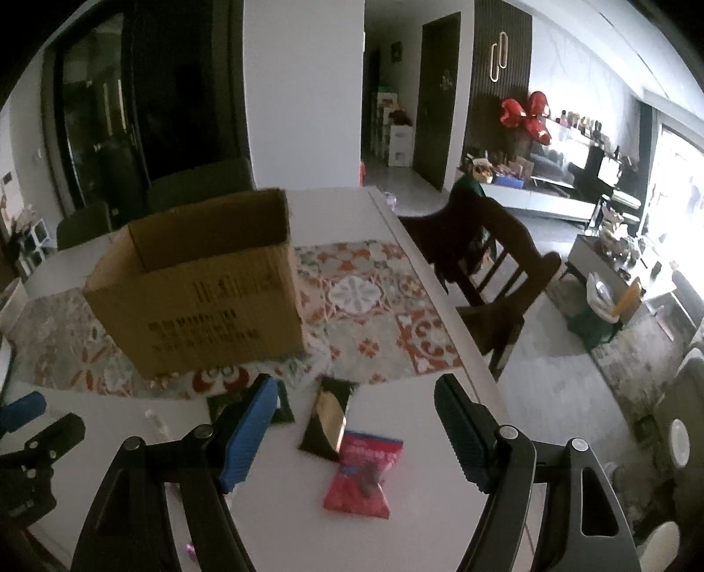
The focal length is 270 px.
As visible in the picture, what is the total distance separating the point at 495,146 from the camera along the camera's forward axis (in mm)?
2006

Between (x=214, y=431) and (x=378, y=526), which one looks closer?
(x=214, y=431)

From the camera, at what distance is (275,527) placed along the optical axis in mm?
169

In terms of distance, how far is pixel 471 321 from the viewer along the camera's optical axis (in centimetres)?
41.5

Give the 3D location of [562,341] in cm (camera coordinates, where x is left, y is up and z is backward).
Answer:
(-116.1, -21.3, -119.4)

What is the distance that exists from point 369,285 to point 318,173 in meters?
1.189

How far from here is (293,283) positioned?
236 millimetres

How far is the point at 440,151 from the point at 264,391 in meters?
3.052

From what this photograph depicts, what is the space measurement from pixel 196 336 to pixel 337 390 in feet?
0.515

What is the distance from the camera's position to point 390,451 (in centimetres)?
21.7

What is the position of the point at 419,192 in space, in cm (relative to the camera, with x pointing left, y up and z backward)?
(-65.8, 117.3, -264.2)

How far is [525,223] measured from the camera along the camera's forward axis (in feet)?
7.196

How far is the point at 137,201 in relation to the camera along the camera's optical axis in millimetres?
1231

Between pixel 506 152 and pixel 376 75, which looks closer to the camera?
pixel 506 152

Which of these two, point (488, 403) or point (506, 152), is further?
point (506, 152)

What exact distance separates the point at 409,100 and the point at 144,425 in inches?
155.04

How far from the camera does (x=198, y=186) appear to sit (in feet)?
2.080

